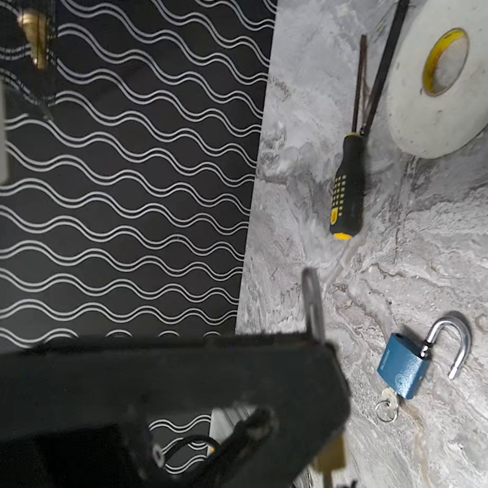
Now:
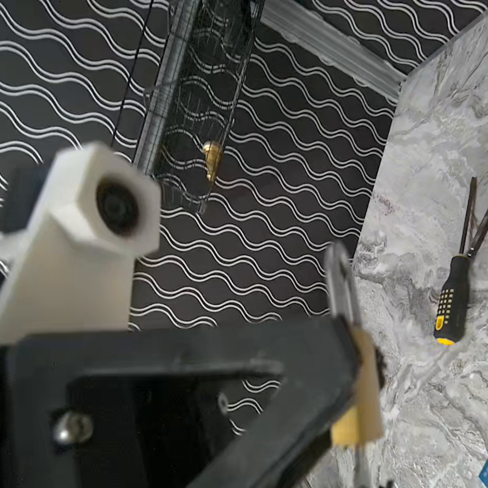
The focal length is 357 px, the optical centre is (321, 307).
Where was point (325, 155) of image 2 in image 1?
[207, 32]
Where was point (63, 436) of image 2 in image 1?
moved
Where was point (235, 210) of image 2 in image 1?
[102, 113]
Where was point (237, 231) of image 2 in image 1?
[111, 140]
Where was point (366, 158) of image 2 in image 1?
[259, 33]
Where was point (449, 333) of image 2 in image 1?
[344, 227]
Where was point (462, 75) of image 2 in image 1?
out of view
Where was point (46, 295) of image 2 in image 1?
out of view
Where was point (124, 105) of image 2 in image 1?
out of view
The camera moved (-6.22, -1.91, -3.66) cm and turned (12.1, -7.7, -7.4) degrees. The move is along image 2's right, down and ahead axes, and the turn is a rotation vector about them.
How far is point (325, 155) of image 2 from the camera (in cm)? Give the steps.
In image 1: (207, 32)
Lens distortion: small, but non-square pixels can throw off triangulation
Depth ≈ 70.7 cm
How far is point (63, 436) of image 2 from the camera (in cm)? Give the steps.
In image 1: it moved, so can't triangulate
Depth ≈ 7.5 cm
